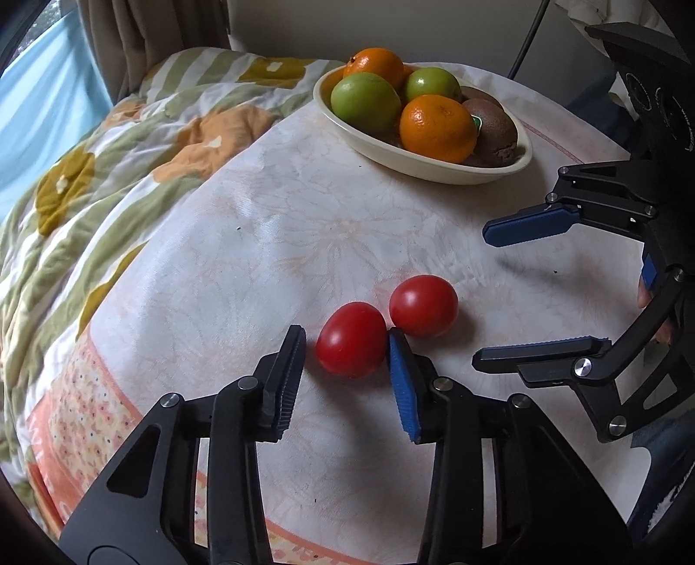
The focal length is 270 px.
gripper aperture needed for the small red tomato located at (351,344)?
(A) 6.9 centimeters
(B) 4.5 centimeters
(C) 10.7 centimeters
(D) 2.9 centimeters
D
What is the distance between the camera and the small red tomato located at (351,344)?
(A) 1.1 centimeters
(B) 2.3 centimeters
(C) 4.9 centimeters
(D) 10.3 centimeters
D
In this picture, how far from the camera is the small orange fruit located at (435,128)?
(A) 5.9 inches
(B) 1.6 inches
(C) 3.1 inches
A
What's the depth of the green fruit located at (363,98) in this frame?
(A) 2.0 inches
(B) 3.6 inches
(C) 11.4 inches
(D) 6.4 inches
D
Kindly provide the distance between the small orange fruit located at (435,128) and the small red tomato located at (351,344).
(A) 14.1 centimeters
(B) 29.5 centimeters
A
